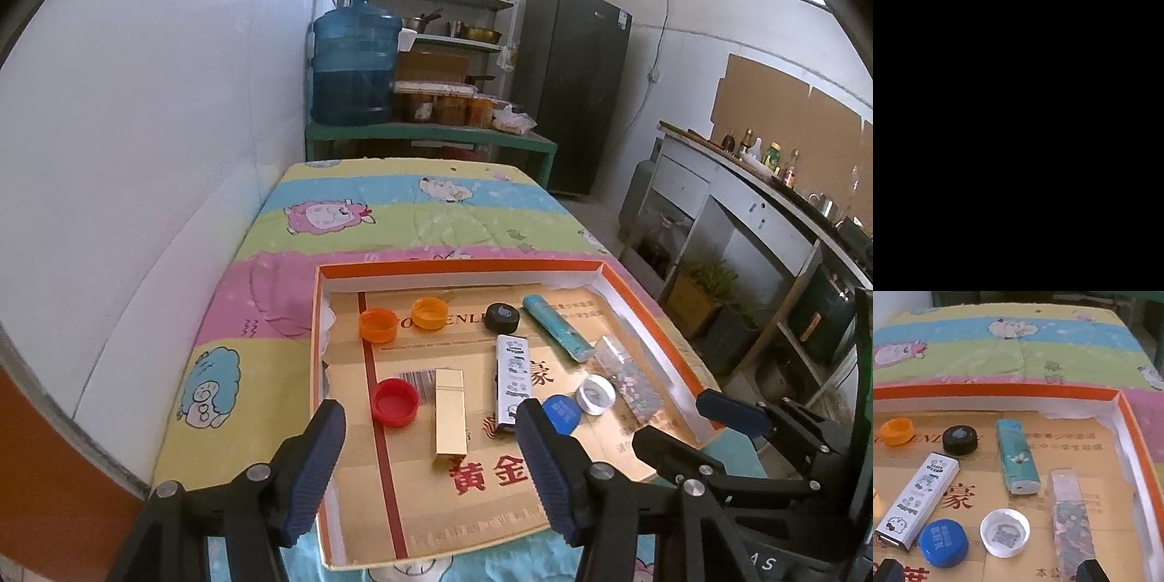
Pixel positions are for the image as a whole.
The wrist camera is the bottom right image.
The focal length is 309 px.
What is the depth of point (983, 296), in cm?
151.5
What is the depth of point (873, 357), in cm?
43.2
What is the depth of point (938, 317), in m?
0.555
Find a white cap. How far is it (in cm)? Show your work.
Position in the image: (1004, 532)
Edge pixels: (979, 533), (1029, 533)
Span in pixels = 1029 - 979 = 50 px
Actual span ≈ 3.1 cm
Distance = focal length × actual span / span in pixels = 309 × 3.1 / 50 = 19.2 cm
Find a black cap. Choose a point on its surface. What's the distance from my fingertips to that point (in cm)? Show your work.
Where the fingertips would meet: at (996, 567), depth ≈ 12.9 cm
Black cap: at (959, 440), depth ≈ 25.0 cm
Ahead = object depth - fingertip depth = 25.0 - 12.9 = 12.1 cm
Right of the fingertips ≈ -2.9 cm
Down from the fingertips ≈ -7.2 cm
Straight-line distance = √(ahead² + right² + down²) = √(12.1² + (-2.9)² + (-7.2)²) = 14.4 cm
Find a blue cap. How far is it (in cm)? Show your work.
Position in the image: (944, 542)
Edge pixels: (933, 521), (955, 565)
Span in pixels = √((955 - 933)² + (565 - 521)²) = 49 px
Actual span ≈ 3.1 cm
Distance = focal length × actual span / span in pixels = 309 × 3.1 / 49 = 19.5 cm
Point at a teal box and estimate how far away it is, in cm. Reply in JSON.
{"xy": [1017, 457], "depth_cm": 22.9}
